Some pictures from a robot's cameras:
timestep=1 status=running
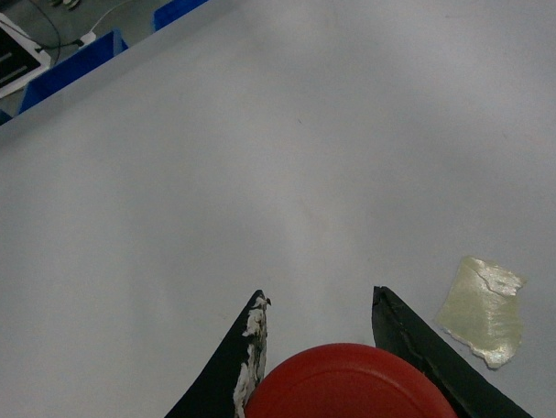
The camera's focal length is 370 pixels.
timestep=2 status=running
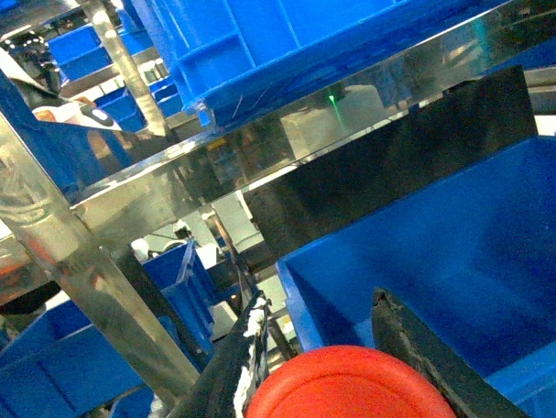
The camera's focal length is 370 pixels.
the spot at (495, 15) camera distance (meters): 0.24
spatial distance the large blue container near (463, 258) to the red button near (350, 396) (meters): 0.62
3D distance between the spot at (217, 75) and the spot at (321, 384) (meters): 0.18
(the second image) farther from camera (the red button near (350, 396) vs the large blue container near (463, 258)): large blue container
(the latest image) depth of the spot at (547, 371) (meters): 0.23
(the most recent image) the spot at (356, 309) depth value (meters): 0.60
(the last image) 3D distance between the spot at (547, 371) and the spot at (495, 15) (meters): 0.24
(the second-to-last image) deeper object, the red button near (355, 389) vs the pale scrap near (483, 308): pale scrap
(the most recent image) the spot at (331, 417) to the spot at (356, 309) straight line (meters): 0.56
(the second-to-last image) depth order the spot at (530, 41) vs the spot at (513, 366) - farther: spot at (530, 41)
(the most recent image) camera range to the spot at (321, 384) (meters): 0.07
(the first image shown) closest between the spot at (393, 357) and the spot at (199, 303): spot at (393, 357)
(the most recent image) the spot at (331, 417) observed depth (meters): 0.06
